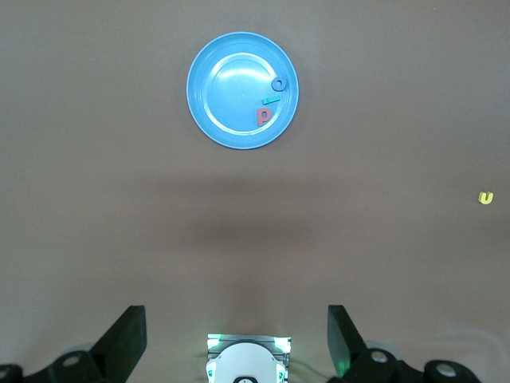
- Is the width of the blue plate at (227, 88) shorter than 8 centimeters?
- No
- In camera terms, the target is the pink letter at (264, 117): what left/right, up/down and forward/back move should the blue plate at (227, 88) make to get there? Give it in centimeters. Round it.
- 7 centimeters to the right / 5 centimeters down / 2 centimeters forward
